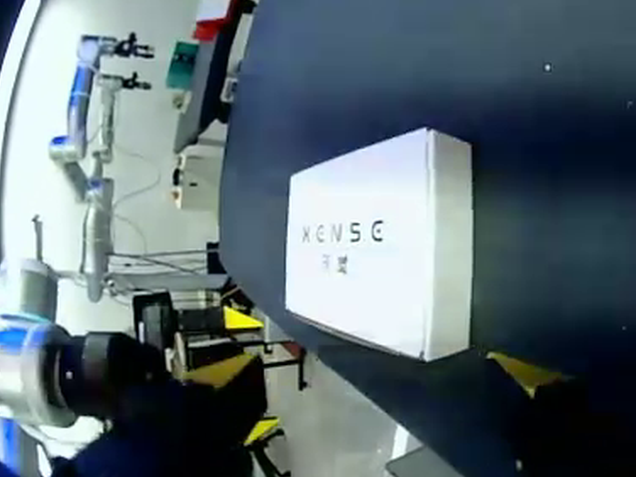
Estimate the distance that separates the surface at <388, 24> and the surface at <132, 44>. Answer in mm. 1482 millimeters
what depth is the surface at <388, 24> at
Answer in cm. 30.5 centimeters
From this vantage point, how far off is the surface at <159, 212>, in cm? 301.8 centimeters
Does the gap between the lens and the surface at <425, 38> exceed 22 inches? nope
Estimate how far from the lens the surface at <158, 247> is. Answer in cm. 303.8 centimeters
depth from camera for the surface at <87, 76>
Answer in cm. 107.3 centimeters
